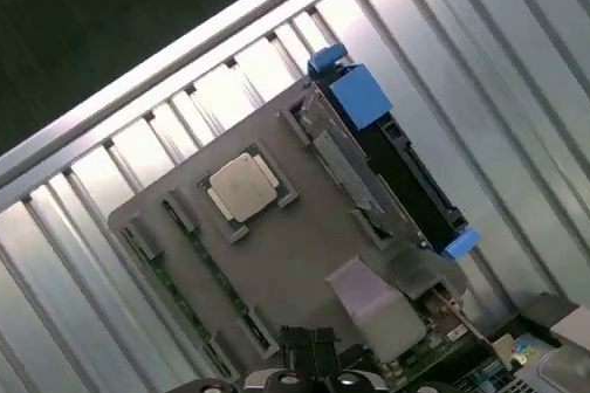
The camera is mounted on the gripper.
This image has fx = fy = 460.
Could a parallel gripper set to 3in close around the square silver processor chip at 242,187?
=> Yes.
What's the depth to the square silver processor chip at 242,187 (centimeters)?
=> The z-distance from the camera to the square silver processor chip at 242,187 is 35.3cm.
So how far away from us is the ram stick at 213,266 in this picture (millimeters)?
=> Relative to the camera, the ram stick at 213,266 sits at a depth of 362mm.
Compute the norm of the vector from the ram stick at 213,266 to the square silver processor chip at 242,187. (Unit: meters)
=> Measured point to point, the ram stick at 213,266 and the square silver processor chip at 242,187 are 0.067m apart.
